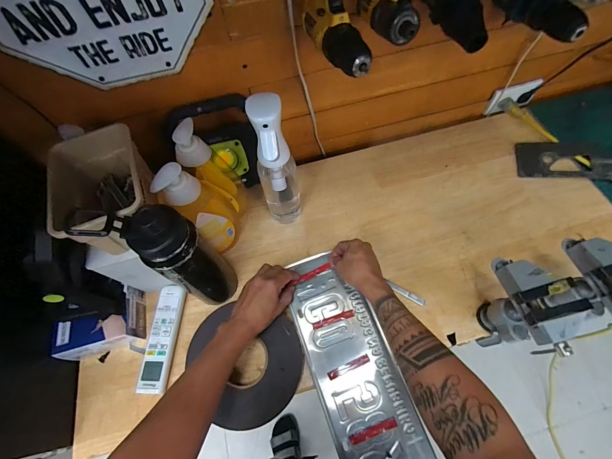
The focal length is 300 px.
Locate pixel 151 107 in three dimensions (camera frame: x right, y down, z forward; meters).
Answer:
(-0.275, -0.218, 0.527)

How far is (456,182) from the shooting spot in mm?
646

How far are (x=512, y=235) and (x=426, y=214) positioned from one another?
0.546ft

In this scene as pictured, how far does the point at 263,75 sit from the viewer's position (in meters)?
0.54

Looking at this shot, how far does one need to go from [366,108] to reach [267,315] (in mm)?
502

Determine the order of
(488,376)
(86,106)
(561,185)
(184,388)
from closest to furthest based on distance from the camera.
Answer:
(184,388) → (86,106) → (561,185) → (488,376)

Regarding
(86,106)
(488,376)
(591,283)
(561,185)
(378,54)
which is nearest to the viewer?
(591,283)

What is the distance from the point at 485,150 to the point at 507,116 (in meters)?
0.13

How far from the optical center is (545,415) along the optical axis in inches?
44.58

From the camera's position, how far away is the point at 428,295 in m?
0.55

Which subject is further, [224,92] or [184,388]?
[224,92]

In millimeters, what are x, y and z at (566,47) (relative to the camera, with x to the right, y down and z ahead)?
(581, -405, 661)

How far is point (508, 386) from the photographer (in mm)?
1197

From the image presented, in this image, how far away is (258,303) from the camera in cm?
44.1

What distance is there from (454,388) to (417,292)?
9.76 inches

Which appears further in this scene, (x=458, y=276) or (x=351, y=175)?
(x=351, y=175)

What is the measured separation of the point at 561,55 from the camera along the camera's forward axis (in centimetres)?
67.6

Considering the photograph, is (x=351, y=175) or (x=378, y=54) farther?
(x=351, y=175)

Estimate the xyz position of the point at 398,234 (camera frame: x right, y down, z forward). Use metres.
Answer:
(0.187, 0.009, 0.600)

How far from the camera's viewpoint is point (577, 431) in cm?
114.3

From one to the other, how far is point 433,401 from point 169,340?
16.75 inches

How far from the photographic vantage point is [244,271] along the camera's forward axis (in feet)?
1.91

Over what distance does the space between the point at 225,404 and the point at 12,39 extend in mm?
590
